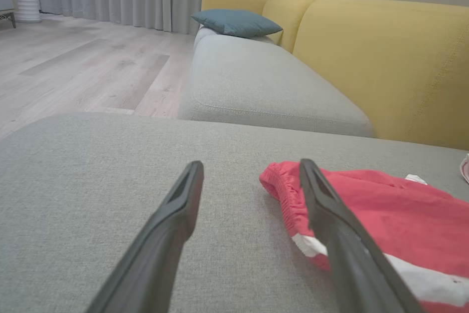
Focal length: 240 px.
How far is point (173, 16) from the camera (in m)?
3.35
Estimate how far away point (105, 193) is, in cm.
25.4
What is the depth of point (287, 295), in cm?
19.7
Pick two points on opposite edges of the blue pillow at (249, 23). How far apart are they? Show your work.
Real size ≈ 65.8 cm
Edge pixels: (192, 15), (282, 29)
Apparent size = √((282 − 192)² + (29 − 15)²) = 91 px
